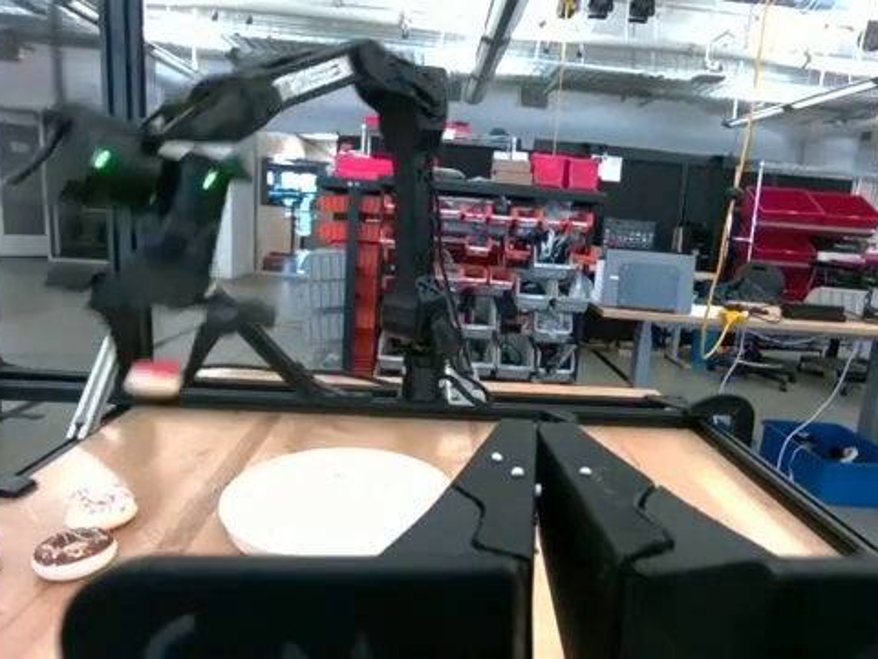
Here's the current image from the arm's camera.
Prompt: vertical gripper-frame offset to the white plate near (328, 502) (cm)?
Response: 26.5 down

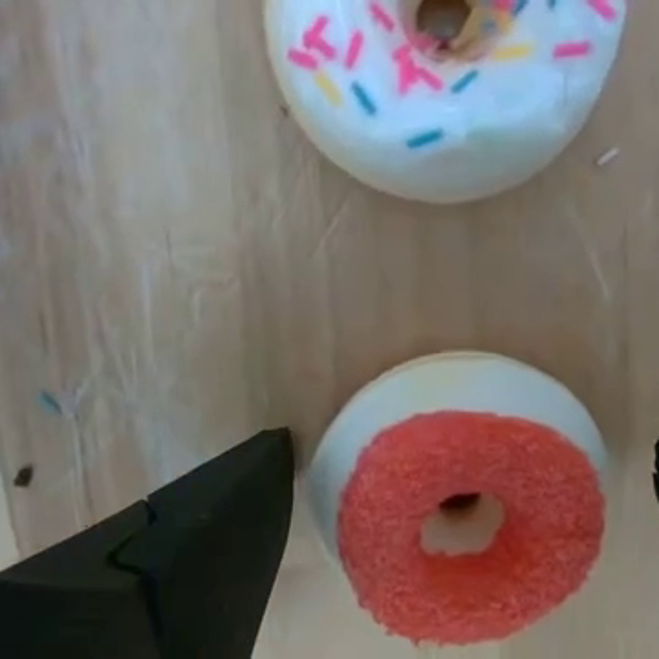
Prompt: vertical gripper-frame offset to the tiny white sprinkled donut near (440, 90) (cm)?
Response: 5.9 up

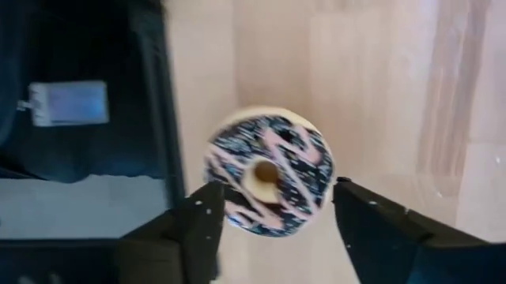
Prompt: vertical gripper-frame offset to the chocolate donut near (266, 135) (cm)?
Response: 0.8 up

